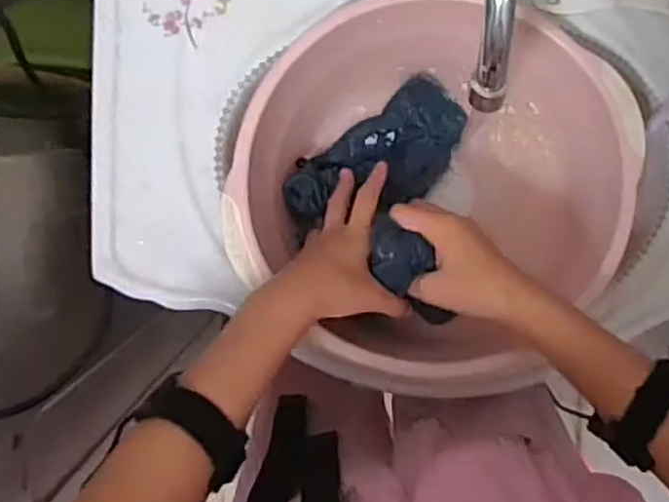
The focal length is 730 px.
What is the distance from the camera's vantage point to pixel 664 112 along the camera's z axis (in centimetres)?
62.6

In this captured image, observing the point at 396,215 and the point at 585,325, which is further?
the point at 396,215

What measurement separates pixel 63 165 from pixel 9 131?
0.051m

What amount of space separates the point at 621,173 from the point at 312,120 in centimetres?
28.8

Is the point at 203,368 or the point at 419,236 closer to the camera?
the point at 203,368

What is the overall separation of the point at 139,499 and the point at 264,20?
40.2cm

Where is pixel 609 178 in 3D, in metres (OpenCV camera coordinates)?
(0.228, -0.060, 0.581)

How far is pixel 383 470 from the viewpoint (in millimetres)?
566

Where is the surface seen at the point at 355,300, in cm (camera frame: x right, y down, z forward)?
(1.7, 3.6, 54.2)

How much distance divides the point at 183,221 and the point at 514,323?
308 mm

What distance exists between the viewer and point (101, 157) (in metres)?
0.648

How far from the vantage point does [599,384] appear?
459mm

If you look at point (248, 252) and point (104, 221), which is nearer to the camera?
point (248, 252)

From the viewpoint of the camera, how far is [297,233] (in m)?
0.676

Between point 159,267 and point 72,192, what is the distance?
11.2 centimetres

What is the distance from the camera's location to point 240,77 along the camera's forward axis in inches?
25.11

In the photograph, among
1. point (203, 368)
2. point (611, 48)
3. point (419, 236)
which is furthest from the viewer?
point (611, 48)

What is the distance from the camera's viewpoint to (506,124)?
683mm

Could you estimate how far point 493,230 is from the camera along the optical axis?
2.330 feet

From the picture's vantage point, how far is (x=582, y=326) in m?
0.475

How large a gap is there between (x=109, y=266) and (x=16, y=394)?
0.393 feet

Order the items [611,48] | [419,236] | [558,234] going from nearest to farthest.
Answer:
1. [419,236]
2. [611,48]
3. [558,234]

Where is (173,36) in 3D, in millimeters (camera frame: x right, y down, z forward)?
(-135, -183, 632)
